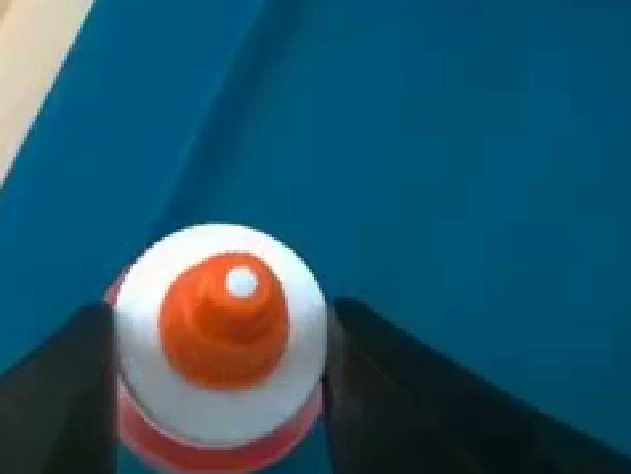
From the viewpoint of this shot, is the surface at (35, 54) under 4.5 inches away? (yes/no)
no
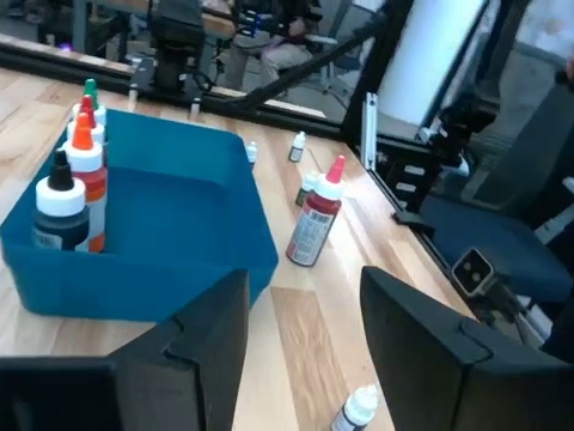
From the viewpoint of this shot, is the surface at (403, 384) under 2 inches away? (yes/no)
no
